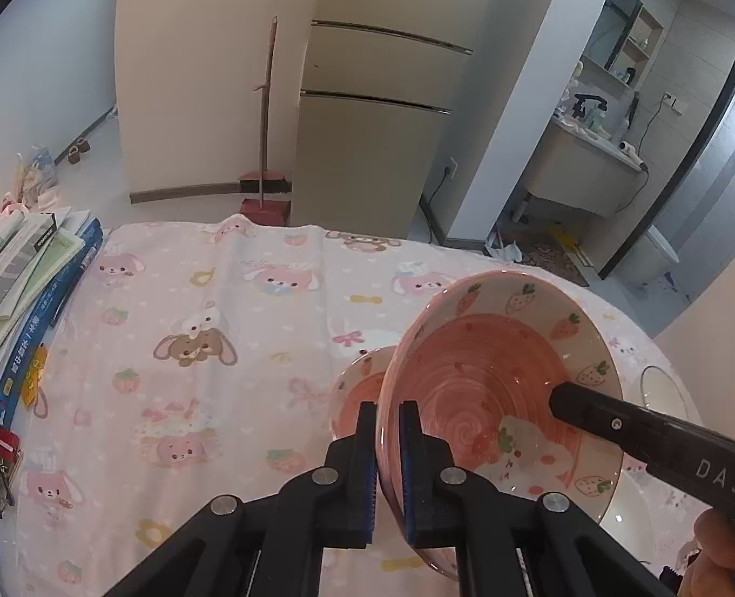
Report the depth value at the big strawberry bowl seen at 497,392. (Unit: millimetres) 156 mm.
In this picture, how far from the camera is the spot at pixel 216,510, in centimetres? 6.0 cm.
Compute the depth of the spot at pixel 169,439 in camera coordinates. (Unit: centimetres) Its depth is about 22.2 cm.
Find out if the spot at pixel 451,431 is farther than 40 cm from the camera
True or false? False.
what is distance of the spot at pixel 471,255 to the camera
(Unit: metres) About 0.461 m.
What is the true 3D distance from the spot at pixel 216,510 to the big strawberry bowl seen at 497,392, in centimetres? Estimated: 14.1 cm.
